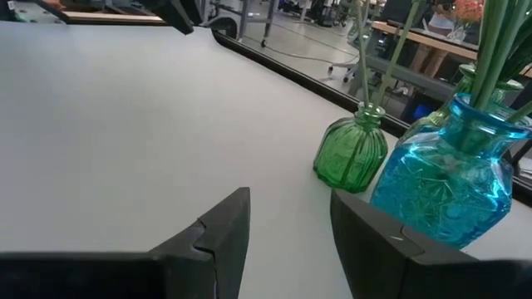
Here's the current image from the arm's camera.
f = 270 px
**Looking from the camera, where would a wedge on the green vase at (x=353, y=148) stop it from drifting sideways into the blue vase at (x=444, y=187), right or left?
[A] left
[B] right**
B

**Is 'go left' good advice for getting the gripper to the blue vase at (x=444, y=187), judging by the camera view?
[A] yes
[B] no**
B

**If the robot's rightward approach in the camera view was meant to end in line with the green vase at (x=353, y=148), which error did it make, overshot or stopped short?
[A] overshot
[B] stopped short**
B

